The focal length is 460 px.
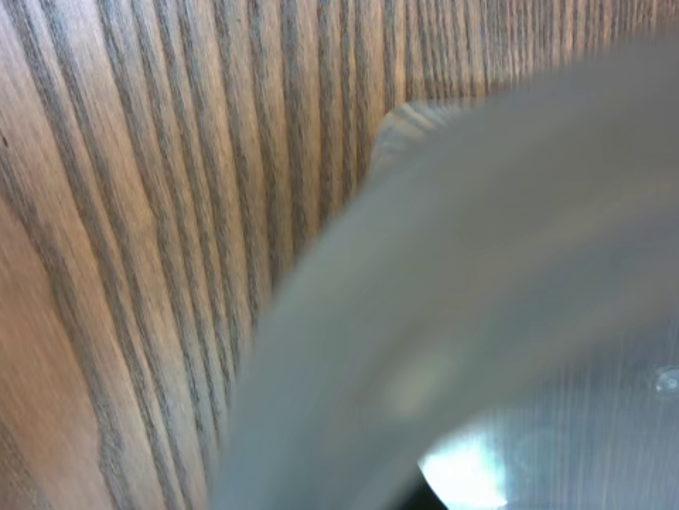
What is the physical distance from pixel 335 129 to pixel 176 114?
40 mm

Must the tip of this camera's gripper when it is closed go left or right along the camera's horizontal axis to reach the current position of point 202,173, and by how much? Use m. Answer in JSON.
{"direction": "left", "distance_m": 0.037}

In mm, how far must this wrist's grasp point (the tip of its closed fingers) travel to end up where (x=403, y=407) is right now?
56

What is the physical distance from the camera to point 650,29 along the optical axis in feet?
0.321

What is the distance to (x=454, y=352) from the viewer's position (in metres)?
0.135

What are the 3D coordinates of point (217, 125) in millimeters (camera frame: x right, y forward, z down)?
(-30, 115, -32)

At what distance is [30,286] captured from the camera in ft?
0.461

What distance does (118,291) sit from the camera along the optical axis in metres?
0.139

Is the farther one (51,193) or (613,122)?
(51,193)

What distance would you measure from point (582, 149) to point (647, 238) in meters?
0.031

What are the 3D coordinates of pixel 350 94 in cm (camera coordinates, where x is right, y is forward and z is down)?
(0.3, 11.0, -3.8)

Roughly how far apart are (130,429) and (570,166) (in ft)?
0.536

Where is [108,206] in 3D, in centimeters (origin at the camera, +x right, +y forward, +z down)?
(-6.3, 12.7, -1.3)

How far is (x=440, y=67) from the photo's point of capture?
10.6 centimetres

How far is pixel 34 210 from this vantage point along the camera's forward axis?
0.425ft

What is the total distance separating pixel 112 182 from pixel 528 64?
10.9 cm

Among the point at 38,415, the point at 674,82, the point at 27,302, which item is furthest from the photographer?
the point at 38,415

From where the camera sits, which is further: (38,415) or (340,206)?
(38,415)

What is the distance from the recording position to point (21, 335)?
0.149 m

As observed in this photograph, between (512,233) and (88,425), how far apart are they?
157 mm

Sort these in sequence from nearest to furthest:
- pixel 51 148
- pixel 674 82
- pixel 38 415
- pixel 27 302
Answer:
1. pixel 674 82
2. pixel 51 148
3. pixel 27 302
4. pixel 38 415

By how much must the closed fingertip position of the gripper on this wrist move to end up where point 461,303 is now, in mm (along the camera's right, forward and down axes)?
(33, 32, -20)

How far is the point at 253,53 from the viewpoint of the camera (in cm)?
10.8

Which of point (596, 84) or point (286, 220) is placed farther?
point (286, 220)

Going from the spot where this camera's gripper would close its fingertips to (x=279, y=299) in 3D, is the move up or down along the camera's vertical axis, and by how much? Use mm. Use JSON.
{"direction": "up", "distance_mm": 21}

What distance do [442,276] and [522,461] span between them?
78mm

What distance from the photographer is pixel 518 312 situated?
12.6 cm
